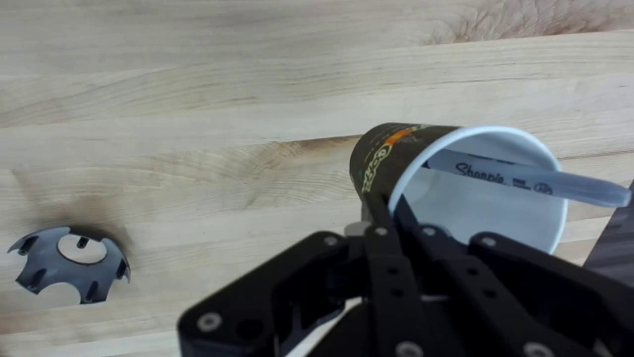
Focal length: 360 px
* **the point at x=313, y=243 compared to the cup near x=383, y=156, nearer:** The point at x=313, y=243
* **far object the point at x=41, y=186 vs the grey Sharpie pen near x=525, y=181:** The point at x=41, y=186
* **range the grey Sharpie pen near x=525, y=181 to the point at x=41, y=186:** 42.2 cm
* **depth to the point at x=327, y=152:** 38.3 cm
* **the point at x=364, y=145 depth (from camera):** 22.5 cm
